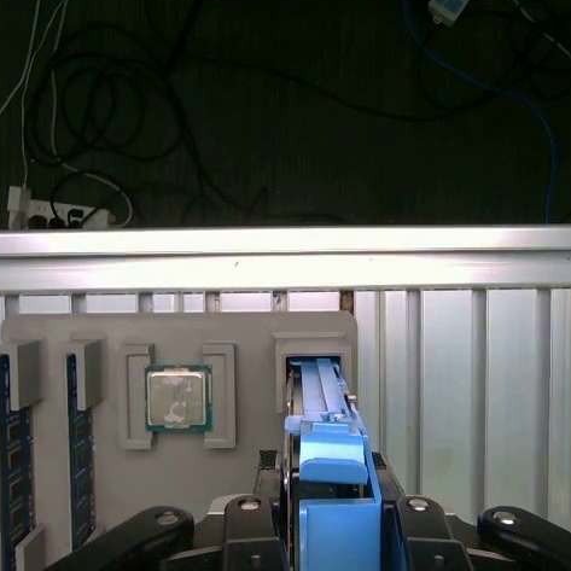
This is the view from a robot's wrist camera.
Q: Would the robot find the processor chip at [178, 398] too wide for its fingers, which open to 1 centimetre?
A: yes
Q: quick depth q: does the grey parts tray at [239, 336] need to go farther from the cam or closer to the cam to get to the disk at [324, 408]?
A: closer
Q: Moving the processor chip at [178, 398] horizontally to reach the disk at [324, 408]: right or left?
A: right
